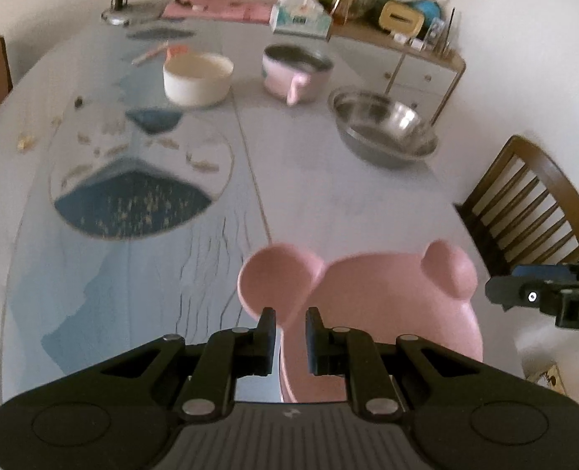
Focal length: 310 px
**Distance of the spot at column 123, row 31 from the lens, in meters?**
0.626

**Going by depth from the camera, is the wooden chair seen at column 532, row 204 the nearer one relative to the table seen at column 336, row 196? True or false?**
False

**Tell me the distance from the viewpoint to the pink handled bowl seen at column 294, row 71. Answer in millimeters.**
443

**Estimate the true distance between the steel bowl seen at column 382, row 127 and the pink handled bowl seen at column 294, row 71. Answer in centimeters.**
18.0

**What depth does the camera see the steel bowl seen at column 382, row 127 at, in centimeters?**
50.7

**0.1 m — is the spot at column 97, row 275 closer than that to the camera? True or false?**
False

